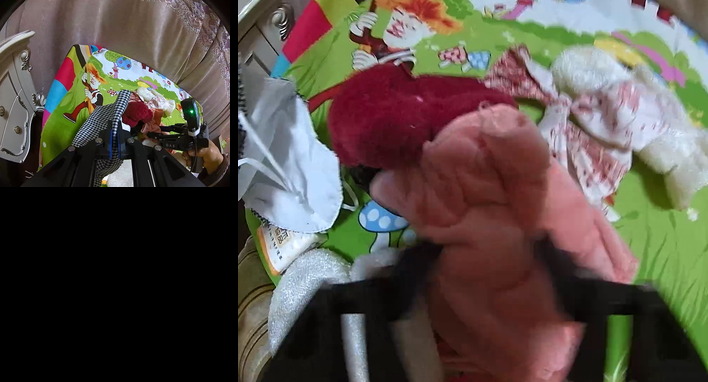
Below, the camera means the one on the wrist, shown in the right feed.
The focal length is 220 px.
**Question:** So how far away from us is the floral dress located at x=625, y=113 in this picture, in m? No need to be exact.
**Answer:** Roughly 0.12 m from the viewpoint.

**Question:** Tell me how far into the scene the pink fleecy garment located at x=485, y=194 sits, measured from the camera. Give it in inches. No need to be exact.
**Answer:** Roughly 4 in.

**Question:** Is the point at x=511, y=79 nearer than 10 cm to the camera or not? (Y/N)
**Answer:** N

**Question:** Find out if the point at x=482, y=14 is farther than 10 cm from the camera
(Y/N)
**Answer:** Y

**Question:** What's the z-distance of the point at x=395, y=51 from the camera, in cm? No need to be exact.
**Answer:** That's 21 cm.

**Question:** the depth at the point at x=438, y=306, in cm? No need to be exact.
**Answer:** Maybe 11 cm.

